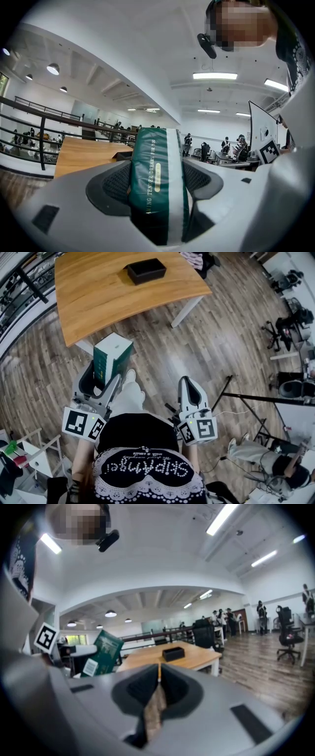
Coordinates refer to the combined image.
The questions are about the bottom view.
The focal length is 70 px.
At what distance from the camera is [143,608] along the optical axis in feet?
23.82

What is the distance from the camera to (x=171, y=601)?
6600 mm

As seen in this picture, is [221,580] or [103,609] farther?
[103,609]

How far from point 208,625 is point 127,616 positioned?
7.08 metres

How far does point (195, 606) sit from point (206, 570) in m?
4.92

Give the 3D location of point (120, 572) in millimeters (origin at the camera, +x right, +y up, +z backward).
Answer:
(-1083, 1528, -1618)

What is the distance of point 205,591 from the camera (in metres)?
4.64

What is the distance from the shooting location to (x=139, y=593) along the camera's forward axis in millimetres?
4697

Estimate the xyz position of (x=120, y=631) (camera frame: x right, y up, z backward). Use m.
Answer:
(-3.912, -0.357, -6.853)

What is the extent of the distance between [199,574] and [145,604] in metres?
5.40

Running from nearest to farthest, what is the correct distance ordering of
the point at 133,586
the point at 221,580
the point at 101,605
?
1. the point at 133,586
2. the point at 221,580
3. the point at 101,605

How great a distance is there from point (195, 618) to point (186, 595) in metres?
2.58

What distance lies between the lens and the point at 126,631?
695.5 cm

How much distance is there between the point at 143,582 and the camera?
1681 mm

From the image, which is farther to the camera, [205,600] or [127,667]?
[205,600]

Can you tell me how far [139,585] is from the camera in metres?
1.66

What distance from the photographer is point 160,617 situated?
24.376 ft

